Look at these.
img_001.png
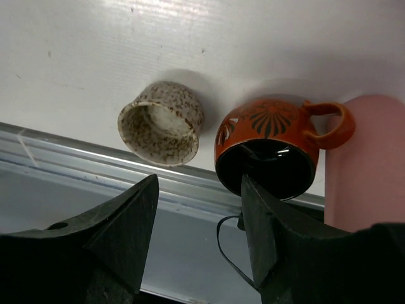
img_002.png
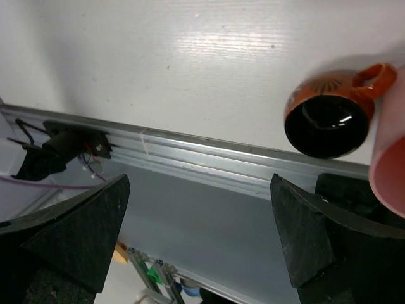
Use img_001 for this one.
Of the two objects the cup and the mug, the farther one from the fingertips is the cup.
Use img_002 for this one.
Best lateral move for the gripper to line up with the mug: right.
